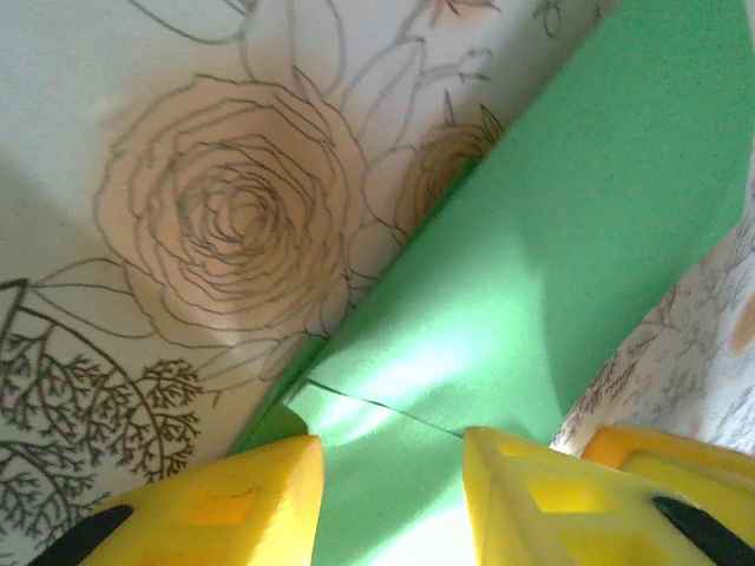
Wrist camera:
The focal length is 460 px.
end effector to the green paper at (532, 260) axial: 3.0 cm
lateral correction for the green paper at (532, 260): 3.4 cm to the right
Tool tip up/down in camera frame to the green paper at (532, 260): up
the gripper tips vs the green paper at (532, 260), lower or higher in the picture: lower
